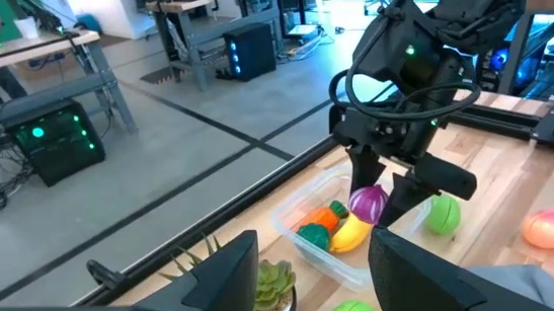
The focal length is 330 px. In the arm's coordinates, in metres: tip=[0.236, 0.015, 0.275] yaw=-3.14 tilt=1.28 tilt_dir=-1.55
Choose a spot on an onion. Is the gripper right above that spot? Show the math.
Onion: at (368, 203)
Spot straight below the gripper: below the image
Gap right in the image ≈ 0.079 m
Gap up in the image ≈ 0.225 m
Image right, in the arm's axes = (cos(yaw), sin(yaw)) = (cos(-3.14), sin(-3.14)) = (-1.000, -0.002)
Image up, in the arm's axes = (-sin(yaw), cos(yaw)) = (0.002, -1.000)
Move = gap right · image right + gap up · image up = 0.079 · (-1.000, -0.002) + 0.225 · (0.002, -1.000) = (-0.079, -0.225) m
Goal = tip + move = (0.236, 0.015) + (-0.079, -0.225) = (0.157, -0.210) m
Distance to move = √((-0.079)² + (-0.225)²) = 0.238 m
Lined up (within 0.02 m)? 0.238 ≥ 0.02, so no
